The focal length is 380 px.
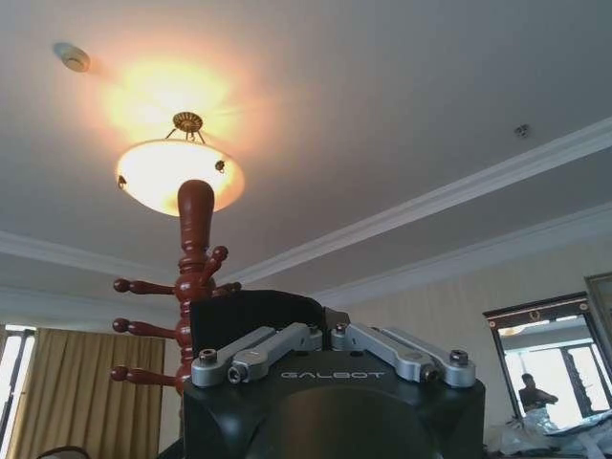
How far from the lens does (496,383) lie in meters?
2.992

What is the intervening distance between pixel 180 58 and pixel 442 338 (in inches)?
119.69

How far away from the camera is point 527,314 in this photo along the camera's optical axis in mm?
2937

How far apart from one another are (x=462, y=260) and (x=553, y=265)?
0.705 m

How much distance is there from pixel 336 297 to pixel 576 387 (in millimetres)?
2266

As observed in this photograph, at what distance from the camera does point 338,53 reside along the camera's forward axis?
1.579 m

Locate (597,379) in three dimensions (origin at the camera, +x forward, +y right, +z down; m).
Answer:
(2.608, 2.077, 1.032)

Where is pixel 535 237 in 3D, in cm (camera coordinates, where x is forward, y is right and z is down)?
(308.5, 194.7, 4.4)

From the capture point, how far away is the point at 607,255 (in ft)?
9.095

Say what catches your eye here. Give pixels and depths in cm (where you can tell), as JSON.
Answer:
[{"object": "red-brown coat stand", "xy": [186, 287], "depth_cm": 78.8}, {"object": "lit ceiling lamp", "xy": [180, 172]}, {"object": "black coat", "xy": [253, 314]}]

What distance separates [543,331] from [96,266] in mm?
3668

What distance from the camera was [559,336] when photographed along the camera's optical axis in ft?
9.150

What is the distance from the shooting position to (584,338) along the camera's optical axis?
2.701m

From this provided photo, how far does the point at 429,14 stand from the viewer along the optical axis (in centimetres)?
145.0

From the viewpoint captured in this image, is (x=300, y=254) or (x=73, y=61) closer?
(x=73, y=61)

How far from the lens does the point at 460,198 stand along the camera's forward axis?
8.452 ft

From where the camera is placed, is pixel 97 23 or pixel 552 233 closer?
pixel 97 23
